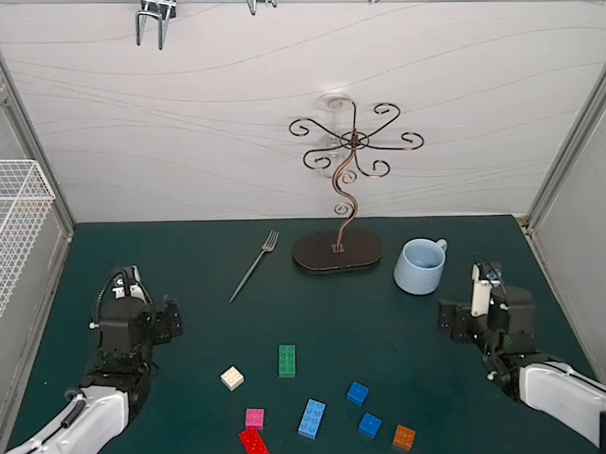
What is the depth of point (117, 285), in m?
0.749
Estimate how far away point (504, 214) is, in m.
1.276
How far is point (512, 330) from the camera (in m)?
0.719
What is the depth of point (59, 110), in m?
1.018
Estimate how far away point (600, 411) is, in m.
0.510
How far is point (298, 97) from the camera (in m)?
0.999
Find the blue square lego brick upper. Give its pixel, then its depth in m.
(358, 393), 0.927 m
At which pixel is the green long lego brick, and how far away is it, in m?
(286, 353), 0.992 m
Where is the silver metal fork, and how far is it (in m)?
(271, 241), 1.193 m
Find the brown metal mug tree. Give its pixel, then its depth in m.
(327, 251), 1.168 m
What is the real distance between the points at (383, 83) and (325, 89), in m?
0.117
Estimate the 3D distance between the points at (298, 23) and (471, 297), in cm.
57.4
